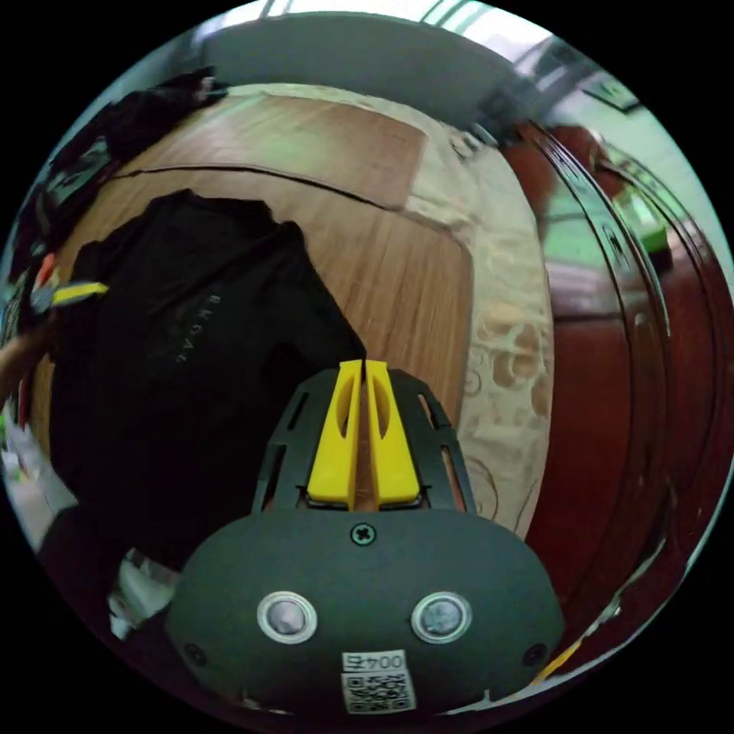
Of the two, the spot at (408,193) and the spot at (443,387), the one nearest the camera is the spot at (443,387).
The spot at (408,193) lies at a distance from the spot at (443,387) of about 0.396 m.
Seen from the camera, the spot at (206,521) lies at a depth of 0.214 m.
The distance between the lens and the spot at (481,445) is 0.269 m.
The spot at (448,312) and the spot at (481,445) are 0.208 m apart.
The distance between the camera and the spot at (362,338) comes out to 0.274 m.
